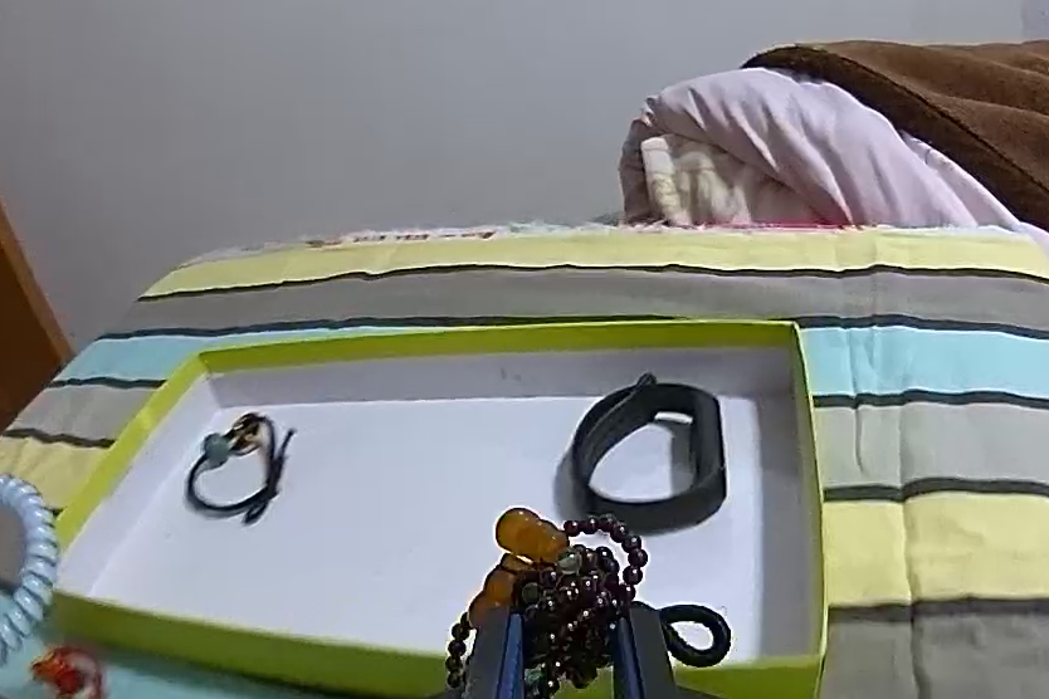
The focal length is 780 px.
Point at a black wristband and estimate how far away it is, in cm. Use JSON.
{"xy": [618, 415], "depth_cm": 28.4}
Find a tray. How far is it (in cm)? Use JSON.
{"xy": [437, 431], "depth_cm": 31.6}
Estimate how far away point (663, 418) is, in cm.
30.0
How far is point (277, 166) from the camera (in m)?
1.214
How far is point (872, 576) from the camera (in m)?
0.225
